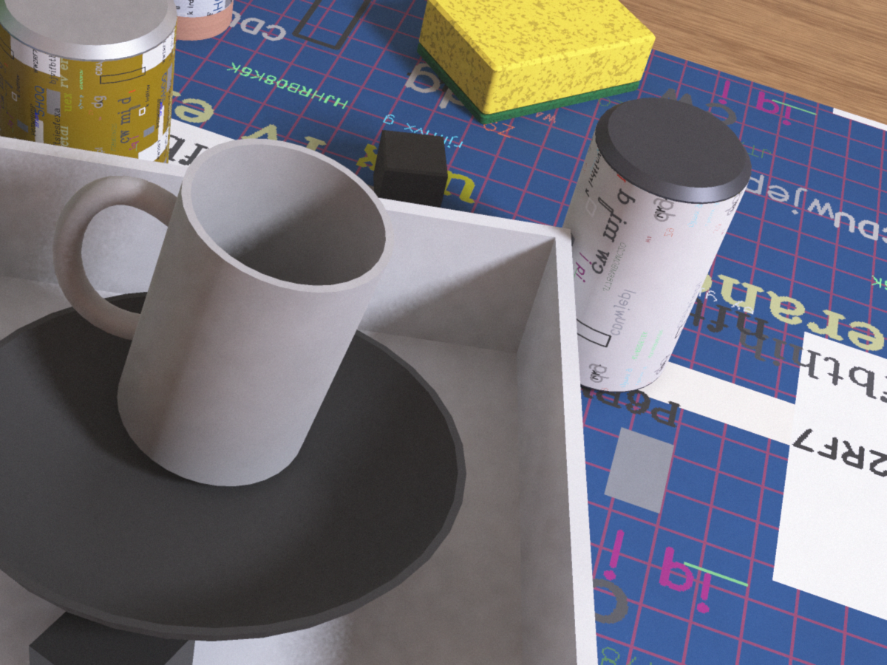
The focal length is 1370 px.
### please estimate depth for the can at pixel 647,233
55.2 cm.

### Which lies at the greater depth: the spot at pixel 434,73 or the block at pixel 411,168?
The spot at pixel 434,73.

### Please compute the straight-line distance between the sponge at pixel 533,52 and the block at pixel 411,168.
12.3 cm.

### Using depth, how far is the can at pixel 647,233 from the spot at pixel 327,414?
14.7 cm.

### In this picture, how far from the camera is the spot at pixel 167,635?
40.6 cm.

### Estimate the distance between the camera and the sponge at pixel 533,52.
73.7 cm.

